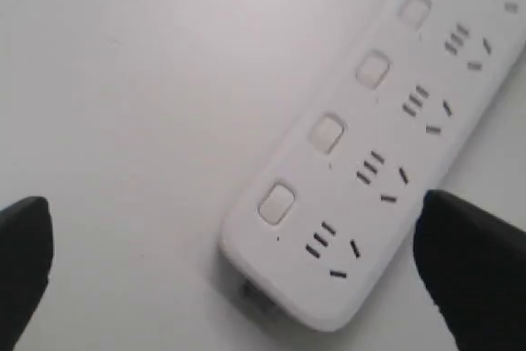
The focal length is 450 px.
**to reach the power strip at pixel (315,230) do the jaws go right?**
yes

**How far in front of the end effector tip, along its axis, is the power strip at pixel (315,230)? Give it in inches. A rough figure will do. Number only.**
3

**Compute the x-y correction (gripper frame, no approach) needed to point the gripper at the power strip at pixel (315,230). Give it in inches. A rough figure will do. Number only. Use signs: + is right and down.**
[1, 2]

